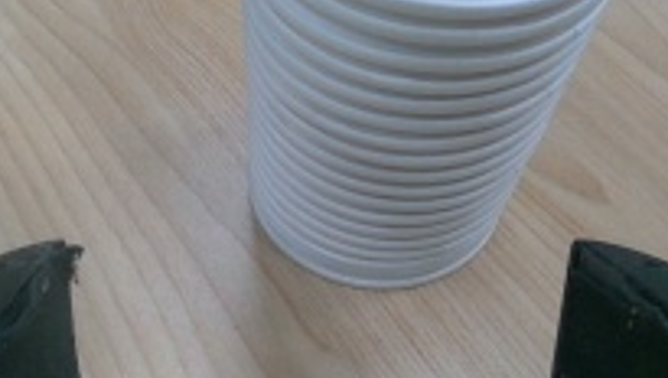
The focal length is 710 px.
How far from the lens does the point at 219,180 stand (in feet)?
0.682

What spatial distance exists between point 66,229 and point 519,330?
0.127m

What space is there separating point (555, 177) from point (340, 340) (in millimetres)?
84

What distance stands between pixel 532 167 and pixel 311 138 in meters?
0.094

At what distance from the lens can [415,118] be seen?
0.136 meters

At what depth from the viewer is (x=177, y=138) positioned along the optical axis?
21.6 centimetres

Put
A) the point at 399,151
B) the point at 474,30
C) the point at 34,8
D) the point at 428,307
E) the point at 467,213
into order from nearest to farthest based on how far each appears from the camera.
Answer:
the point at 474,30, the point at 399,151, the point at 467,213, the point at 428,307, the point at 34,8

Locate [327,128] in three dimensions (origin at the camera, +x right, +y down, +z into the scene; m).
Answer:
(-0.002, -0.012, 0.145)

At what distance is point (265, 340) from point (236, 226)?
3.6cm

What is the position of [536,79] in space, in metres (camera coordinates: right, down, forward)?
(0.037, -0.020, 0.137)

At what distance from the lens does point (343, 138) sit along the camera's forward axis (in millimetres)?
145

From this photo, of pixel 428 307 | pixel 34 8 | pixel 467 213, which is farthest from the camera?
pixel 34 8

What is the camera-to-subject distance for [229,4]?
0.252 metres

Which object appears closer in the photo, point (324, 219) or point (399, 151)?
point (399, 151)

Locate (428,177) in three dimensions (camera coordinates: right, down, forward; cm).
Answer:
(1.9, -0.2, 15.1)

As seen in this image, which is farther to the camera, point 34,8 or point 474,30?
point 34,8

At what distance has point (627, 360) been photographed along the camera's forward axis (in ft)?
0.292

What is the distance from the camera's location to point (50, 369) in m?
0.085

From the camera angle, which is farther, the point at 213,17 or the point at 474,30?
the point at 213,17

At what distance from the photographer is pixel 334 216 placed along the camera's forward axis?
16.8cm

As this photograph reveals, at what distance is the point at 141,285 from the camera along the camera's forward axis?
0.186 m

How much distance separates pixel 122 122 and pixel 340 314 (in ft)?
0.303

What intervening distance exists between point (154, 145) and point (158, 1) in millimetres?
65
